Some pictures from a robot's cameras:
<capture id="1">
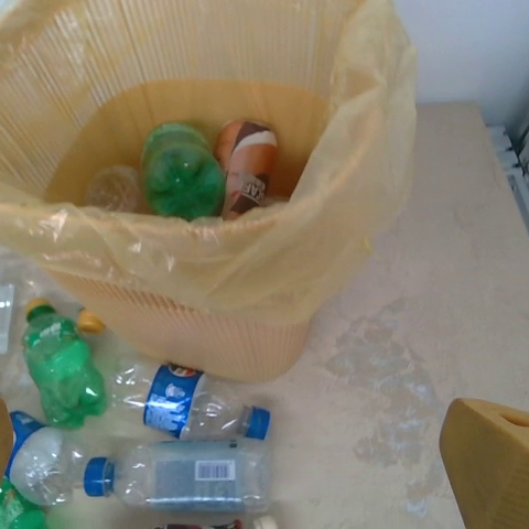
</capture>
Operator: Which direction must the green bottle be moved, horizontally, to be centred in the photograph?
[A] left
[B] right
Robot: [B]
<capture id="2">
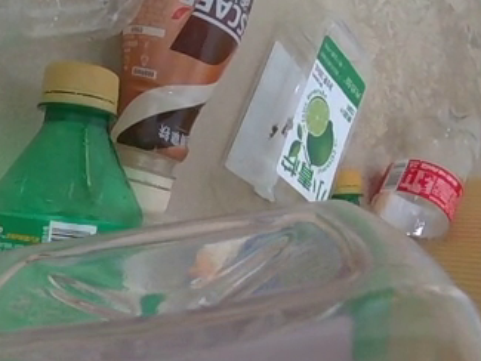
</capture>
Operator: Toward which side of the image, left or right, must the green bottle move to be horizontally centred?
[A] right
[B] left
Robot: [A]
